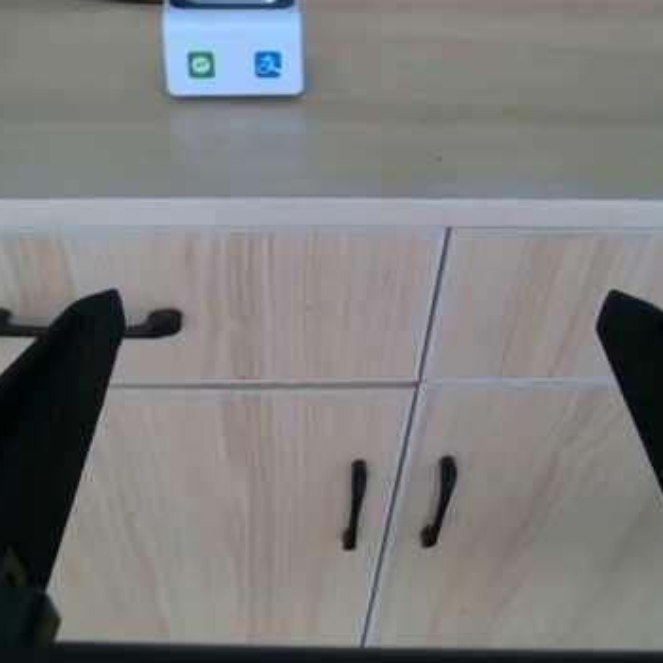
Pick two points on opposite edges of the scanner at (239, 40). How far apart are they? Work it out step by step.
True size ≈ 9.1 cm
Opposite edges: (163, 40), (303, 40)
Size in the image = 303 - 163 = 140 px
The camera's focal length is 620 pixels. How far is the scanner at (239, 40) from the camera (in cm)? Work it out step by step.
Depth = focal length × true size / size in the image = 620 × 9.1 / 140 = 40.3 cm
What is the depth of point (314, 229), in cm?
34.6
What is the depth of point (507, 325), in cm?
40.2
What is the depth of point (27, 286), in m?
0.369
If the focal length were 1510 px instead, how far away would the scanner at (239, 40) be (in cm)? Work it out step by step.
Depth = focal length × true size / size in the image = 1510 × 9.1 / 140 = 98.2 cm
